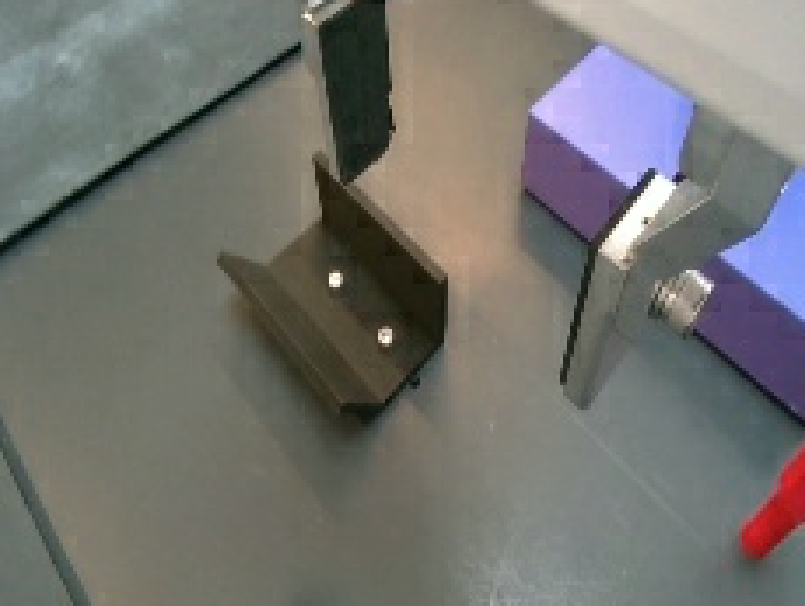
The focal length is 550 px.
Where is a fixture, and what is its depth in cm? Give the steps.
Location: (344, 313)
Edges: (291, 244), (417, 370)
Size in pixels = sqrt((417 - 291)^2 + (370 - 244)^2) = 178 px
True size ≈ 11.9 cm
Distance = focal length * true size / size in pixels = 550 * 11.9 / 178 = 36.8 cm
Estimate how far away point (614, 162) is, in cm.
35.1
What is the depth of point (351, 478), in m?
0.317
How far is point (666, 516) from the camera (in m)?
0.307
